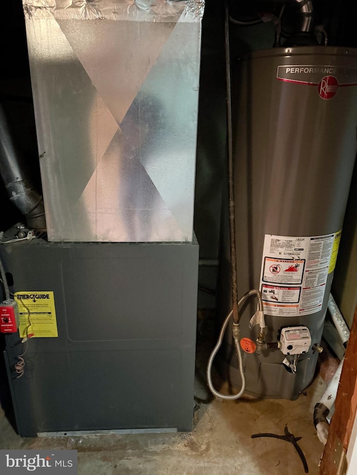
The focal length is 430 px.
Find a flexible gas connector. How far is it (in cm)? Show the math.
Position in the image: (236, 346)
Edges: (218, 398), (250, 290)
Span in the image = sqrt((250 - 218)^2 + (398 - 290)^2) = 113 px
Actual span: about 39.7 cm
Depth = focal length * actual span / span in the image = 430 * 39.7 / 113 = 151.1 cm
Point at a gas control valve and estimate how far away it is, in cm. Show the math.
Position in the image: (295, 340)
Edges: (279, 344), (310, 336)
Span in the image = sqrt((310 - 279)^2 + (344 - 336)^2) = 32 px
Actual span: about 11.7 cm
Depth = focal length * actual span / span in the image = 430 * 11.7 / 32 = 157.2 cm
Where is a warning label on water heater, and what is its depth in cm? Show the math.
Position in the image: (296, 272)
Edges: (271, 314), (321, 235)
Span in the image = sqrt((321 - 271)^2 + (314 - 235)^2) = 93 px
Actual span: about 33.1 cm
Depth = focal length * actual span / span in the image = 430 * 33.1 / 93 = 153.0 cm
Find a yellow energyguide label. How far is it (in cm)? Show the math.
Position in the image: (37, 314)
Edges: (30, 292), (43, 337)
Span in the image = sqrt((43 - 30)^2 + (337 - 292)^2) = 47 px
Actual span: about 15.5 cm
Depth = focal length * actual span / span in the image = 430 * 15.5 / 47 = 141.8 cm
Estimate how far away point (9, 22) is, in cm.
170.7
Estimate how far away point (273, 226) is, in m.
1.476
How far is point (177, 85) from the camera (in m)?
1.232
